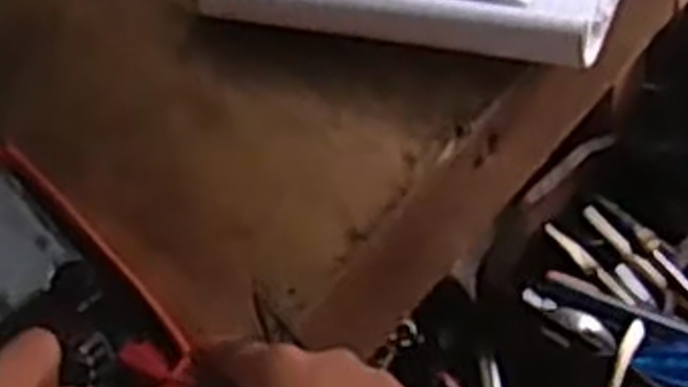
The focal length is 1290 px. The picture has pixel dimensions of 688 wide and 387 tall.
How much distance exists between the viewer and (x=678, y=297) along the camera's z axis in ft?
2.754

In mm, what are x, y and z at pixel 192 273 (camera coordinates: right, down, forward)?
(-73, 39, 632)

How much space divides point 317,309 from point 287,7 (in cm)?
16.5

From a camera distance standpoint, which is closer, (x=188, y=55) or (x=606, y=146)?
(x=188, y=55)

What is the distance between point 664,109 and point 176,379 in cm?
45.5

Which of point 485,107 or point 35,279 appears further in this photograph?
point 485,107

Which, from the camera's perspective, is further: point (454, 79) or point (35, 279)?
point (454, 79)

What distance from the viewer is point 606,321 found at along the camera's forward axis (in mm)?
835

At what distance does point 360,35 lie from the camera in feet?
2.222

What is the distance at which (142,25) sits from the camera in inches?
28.44

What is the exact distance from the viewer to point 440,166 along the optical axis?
2.145ft

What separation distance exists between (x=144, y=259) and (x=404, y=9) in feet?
0.603

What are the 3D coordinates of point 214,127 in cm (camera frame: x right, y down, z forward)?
(-6.7, -3.4, 68.1)

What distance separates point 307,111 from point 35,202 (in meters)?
0.148

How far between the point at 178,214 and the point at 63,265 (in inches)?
2.81

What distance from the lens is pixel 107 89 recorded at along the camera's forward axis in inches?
27.38

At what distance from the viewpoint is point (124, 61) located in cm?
70.6

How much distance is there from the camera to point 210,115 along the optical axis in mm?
684

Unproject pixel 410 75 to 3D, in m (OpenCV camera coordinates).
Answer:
(0.035, -0.062, 0.678)

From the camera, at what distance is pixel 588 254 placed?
0.873m

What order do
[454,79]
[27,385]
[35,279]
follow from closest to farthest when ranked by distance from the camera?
[27,385] → [35,279] → [454,79]

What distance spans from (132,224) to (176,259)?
0.031 m

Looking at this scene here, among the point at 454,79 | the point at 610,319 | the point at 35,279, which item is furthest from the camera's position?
the point at 610,319
